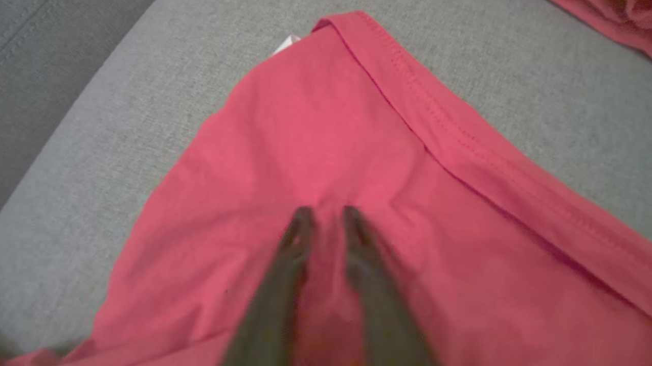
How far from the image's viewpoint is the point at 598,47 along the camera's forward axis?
149 millimetres

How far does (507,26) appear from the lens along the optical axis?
144mm

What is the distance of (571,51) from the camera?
14.5cm

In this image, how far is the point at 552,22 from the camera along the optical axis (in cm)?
14.9

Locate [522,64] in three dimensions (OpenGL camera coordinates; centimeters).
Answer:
(11.2, 6.8, -14.0)

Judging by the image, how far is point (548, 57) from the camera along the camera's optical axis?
0.463 feet

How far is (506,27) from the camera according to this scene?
14.3 cm

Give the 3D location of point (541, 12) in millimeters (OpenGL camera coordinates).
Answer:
(133, 106, -150)

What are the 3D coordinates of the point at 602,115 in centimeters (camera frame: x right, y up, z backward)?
(16.0, 4.0, -13.8)

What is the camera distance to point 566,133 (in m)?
0.133

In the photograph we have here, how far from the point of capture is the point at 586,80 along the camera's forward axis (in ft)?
0.462
